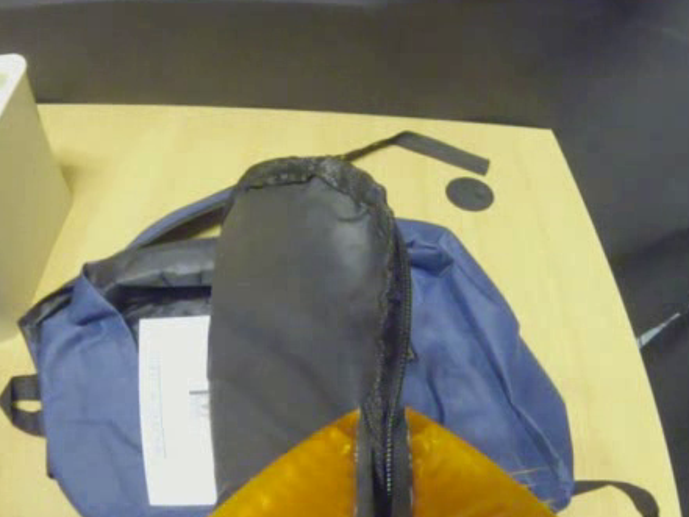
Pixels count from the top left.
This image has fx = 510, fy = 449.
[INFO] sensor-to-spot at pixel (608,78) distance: 55.2cm
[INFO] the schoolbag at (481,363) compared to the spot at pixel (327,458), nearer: the spot at pixel (327,458)
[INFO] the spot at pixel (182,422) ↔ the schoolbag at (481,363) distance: 23.7cm
